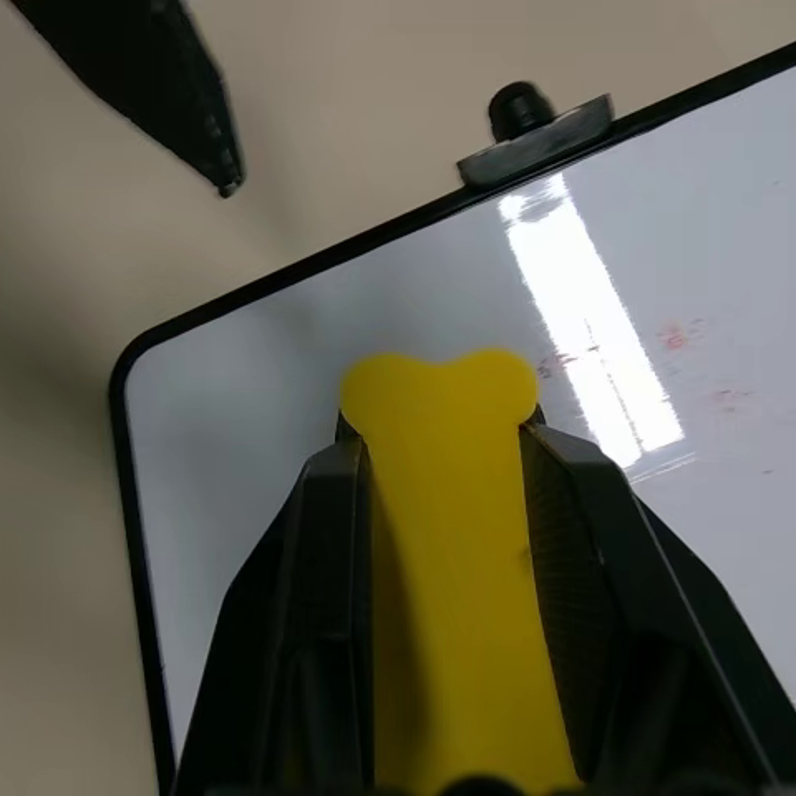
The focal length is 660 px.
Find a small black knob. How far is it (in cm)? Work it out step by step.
Position in the image: (519, 108)
Edge pixels: (492, 120), (545, 96)
Size in the image = sqrt((545 - 492)**2 + (120 - 96)**2) = 58 px
Physical size ~ 1.1 cm
Distance = focal length * physical size / size in the image = 660 * 1.1 / 58 = 12.5 cm
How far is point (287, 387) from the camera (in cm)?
13.1
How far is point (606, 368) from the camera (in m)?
0.117
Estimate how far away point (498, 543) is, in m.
0.095
